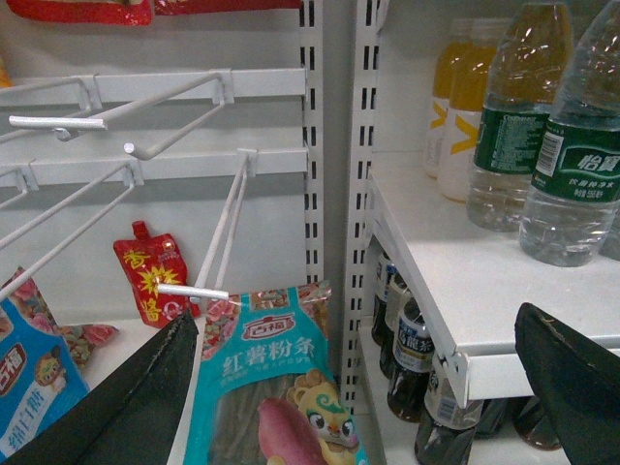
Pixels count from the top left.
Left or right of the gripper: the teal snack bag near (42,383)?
Left
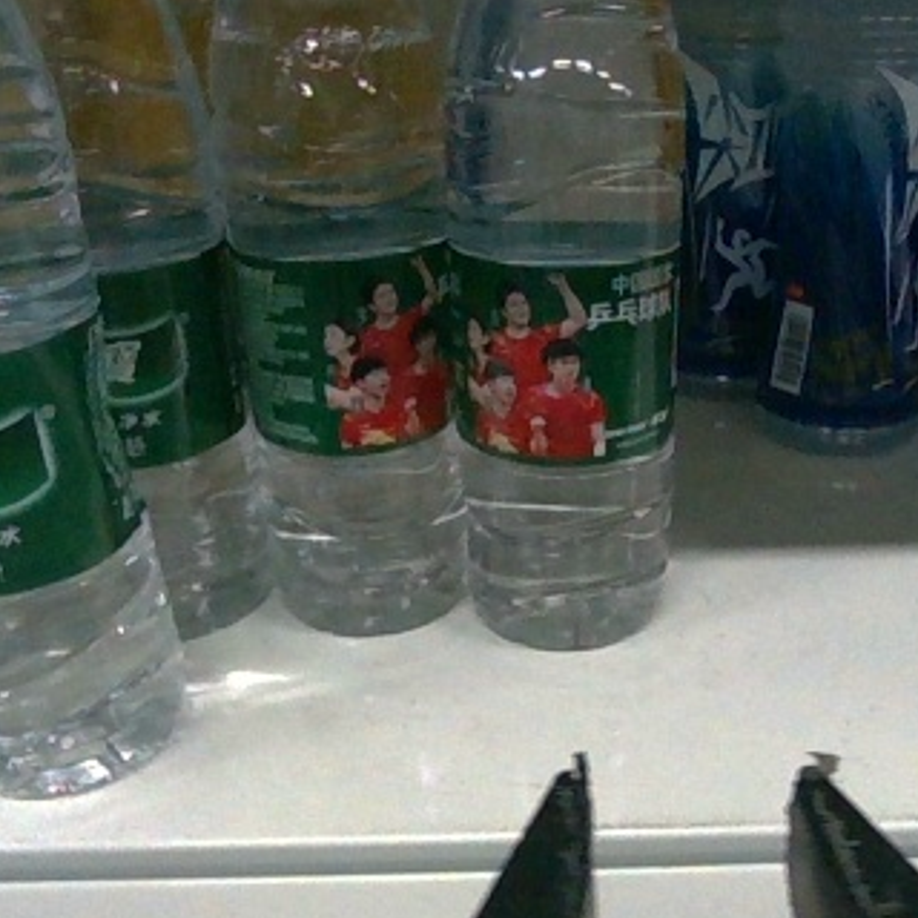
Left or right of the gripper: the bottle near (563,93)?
Left
